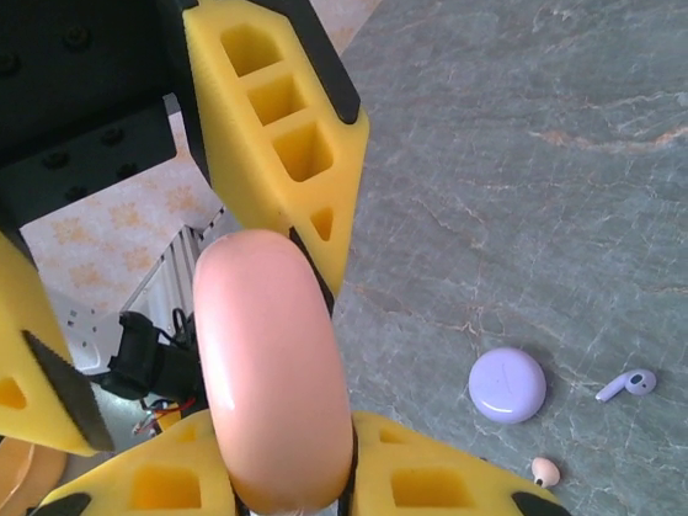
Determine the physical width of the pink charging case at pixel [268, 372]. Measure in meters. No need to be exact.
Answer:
0.02 meters
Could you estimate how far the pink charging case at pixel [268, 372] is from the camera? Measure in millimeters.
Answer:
64 millimeters
